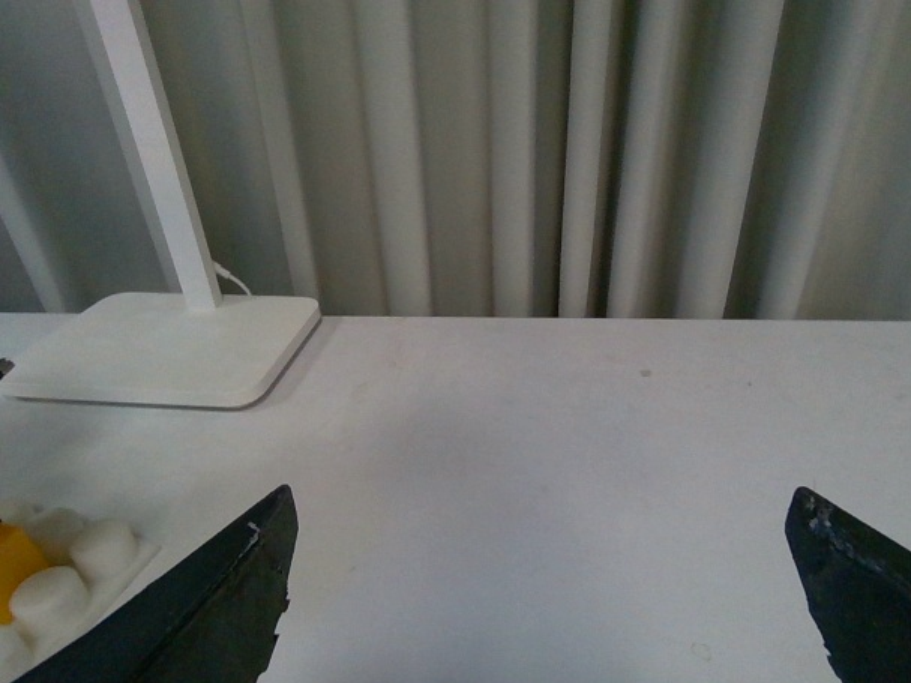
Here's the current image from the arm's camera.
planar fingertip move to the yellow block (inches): left: 8; down: 5
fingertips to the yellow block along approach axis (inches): 4
